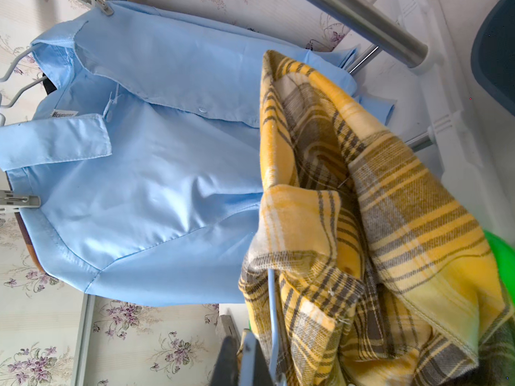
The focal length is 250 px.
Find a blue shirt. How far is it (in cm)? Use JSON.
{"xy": [140, 170], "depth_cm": 28.8}
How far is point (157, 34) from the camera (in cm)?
38.2
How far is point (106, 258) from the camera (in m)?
0.26
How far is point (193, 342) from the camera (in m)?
0.83
